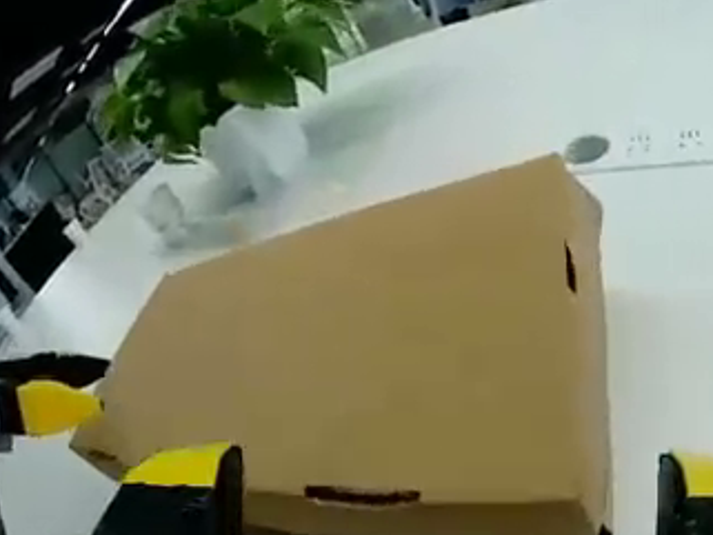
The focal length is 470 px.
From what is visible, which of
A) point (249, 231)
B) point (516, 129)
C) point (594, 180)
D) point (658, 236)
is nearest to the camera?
point (658, 236)

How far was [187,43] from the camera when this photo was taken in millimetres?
510

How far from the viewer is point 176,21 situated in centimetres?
48.8

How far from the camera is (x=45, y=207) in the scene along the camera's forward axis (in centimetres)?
226.3

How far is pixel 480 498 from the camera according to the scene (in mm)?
104

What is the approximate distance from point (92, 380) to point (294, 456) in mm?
236

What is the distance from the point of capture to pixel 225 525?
90mm

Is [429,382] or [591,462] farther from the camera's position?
[429,382]

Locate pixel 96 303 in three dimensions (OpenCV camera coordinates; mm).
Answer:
(-482, 70, 768)

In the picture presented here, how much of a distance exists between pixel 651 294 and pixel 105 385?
336mm

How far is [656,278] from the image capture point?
0.720 feet

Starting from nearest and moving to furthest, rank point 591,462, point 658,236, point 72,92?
point 591,462, point 658,236, point 72,92

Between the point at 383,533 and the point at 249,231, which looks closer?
the point at 383,533

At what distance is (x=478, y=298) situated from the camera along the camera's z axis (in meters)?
0.151

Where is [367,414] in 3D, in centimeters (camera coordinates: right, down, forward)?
(0.2, 4.7, 14.5)

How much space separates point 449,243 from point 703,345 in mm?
136

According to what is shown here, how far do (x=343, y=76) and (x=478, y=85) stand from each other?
1.781ft

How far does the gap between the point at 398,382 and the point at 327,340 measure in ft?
0.141

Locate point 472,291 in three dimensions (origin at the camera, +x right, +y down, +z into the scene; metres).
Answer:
(0.039, 0.008, 0.154)

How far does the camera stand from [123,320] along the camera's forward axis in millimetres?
613

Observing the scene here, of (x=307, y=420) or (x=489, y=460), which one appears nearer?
(x=489, y=460)

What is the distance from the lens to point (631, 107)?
34.6 centimetres

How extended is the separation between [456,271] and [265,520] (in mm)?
127
